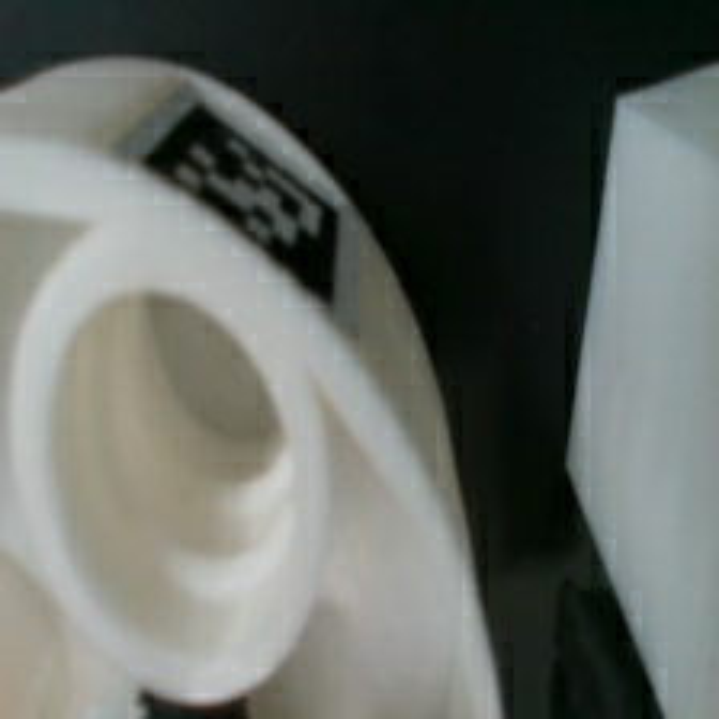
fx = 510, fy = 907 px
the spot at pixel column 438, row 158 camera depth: 75 millimeters
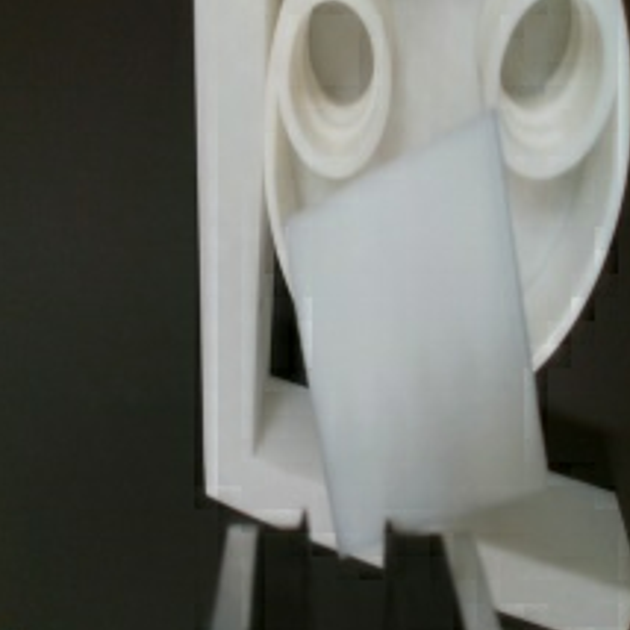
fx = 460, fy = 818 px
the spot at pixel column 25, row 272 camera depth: 215 millimeters
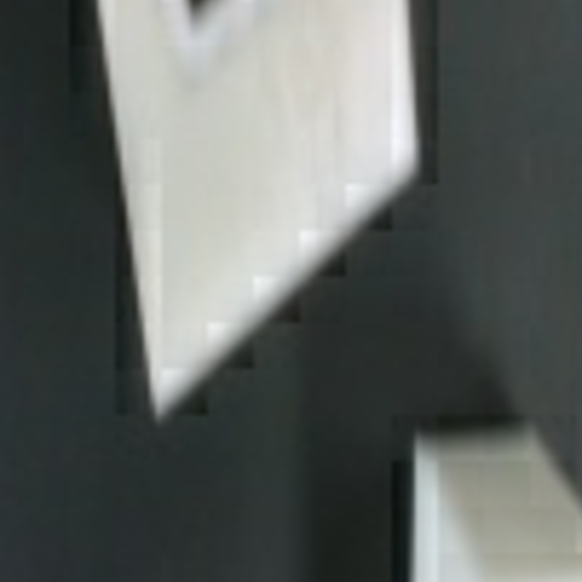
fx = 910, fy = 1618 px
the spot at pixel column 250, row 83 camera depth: 103 millimeters
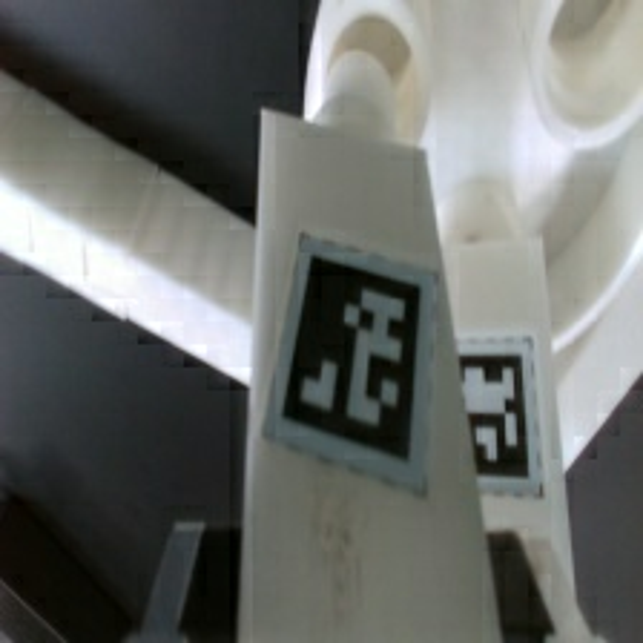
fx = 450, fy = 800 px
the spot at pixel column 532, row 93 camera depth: 140 millimeters
